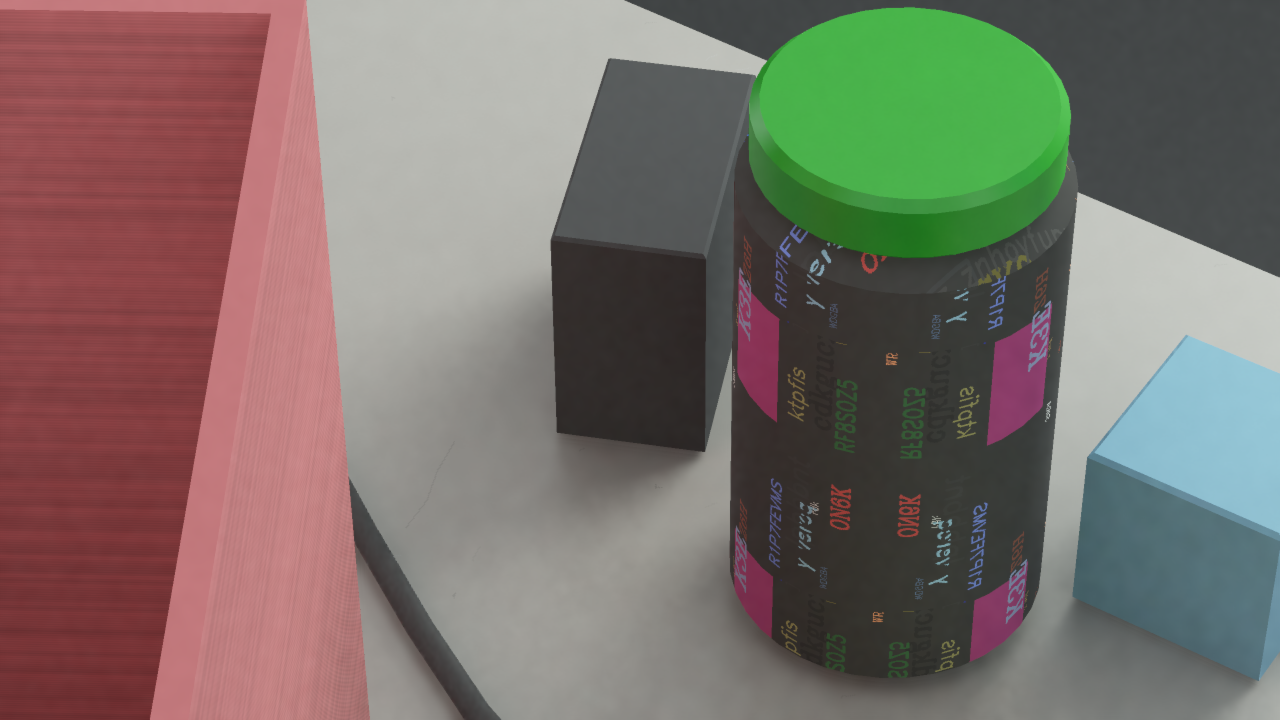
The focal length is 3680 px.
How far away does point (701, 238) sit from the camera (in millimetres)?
804

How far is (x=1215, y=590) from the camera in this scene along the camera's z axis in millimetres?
779

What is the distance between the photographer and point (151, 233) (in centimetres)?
63.9

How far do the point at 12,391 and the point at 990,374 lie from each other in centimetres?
19.3

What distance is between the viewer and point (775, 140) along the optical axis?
71.0cm

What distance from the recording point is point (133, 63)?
61.3cm

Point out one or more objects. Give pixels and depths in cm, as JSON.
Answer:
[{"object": "jar", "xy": [897, 338], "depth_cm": 71.5}]

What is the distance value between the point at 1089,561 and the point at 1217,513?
0.041m

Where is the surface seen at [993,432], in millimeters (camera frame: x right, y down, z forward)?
(71, 15, 740)

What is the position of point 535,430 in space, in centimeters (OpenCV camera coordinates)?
(-2.4, 1.6, 84.7)

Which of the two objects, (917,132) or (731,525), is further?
(731,525)

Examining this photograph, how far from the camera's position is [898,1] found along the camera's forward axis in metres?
1.955

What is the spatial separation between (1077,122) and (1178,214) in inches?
3.32

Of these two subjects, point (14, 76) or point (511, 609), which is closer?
point (14, 76)

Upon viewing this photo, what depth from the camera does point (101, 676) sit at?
719 mm

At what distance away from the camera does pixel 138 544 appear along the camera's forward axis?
0.693 m

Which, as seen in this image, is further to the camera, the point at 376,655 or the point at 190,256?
the point at 376,655

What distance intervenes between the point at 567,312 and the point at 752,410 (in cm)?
7.8
